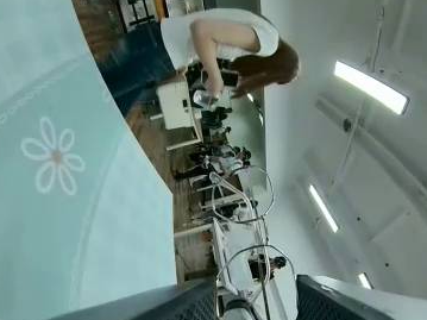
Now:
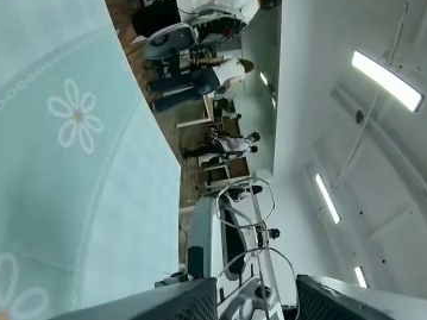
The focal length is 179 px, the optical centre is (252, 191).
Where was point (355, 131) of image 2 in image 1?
[343, 139]
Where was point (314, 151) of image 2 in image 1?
[305, 163]
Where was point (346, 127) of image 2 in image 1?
[335, 136]
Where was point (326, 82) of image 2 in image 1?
[310, 94]
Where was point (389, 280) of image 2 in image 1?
[394, 283]
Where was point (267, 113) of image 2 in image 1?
[255, 130]
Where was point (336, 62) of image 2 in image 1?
[318, 73]
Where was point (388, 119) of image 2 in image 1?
[375, 124]
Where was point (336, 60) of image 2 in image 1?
[318, 71]
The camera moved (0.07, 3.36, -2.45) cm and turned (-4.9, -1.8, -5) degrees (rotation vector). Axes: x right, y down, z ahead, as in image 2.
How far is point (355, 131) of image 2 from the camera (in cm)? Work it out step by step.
Same point in image 1: (343, 139)
Lens distortion: too large to triangulate
Depth ~ 311.1 cm
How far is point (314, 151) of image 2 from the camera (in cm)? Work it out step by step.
Same point in image 1: (305, 163)
Lens distortion: small
Without the rotation = (305, 163) rotated by (4.9, 1.8, 5) degrees = (315, 152)
Shift in x = 315 - 314 = 1 px, too small to triangulate
Depth ~ 460.6 cm
